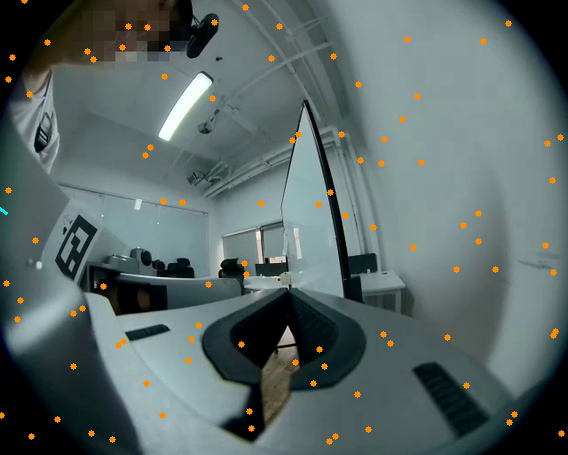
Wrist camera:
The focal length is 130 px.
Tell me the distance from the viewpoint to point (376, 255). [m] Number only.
1.51

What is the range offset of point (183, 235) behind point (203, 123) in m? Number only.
1.14

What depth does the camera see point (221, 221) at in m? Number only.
3.15

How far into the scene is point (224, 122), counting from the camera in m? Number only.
1.83

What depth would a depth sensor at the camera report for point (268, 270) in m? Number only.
2.22

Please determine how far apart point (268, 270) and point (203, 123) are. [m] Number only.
2.35

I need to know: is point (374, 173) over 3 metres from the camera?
Nope.

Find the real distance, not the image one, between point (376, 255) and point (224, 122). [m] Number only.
3.10

